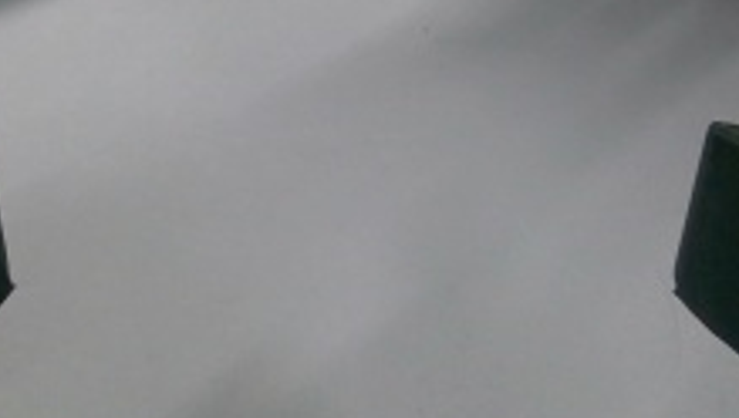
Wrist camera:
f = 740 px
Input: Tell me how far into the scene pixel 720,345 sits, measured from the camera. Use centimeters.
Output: 16.7 centimeters
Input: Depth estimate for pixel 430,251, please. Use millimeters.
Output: 171 millimeters
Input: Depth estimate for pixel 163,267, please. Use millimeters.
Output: 157 millimeters
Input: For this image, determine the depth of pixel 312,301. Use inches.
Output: 6.2 inches
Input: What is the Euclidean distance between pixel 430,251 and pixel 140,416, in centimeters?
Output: 7.2 centimeters
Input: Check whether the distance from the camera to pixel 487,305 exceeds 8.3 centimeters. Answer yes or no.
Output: Yes
